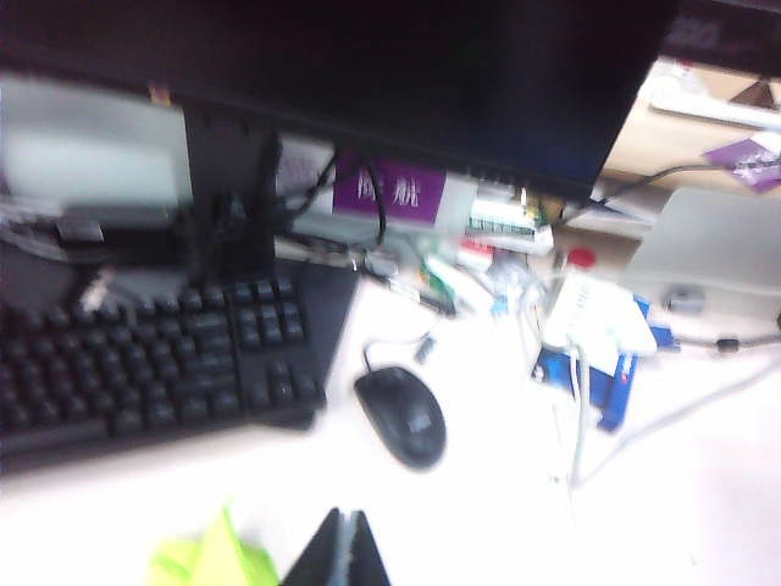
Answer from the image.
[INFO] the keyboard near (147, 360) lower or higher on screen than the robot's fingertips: Higher
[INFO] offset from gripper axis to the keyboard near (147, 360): Left 21 cm / down 19 cm
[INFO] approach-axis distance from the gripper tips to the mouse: 31 cm
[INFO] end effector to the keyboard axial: 31 cm
